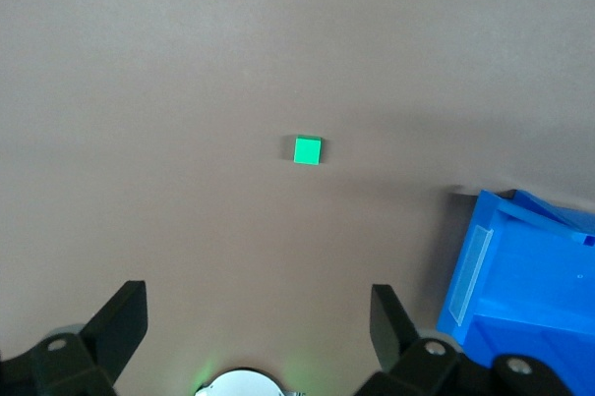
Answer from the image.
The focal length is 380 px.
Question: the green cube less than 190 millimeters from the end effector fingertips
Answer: No

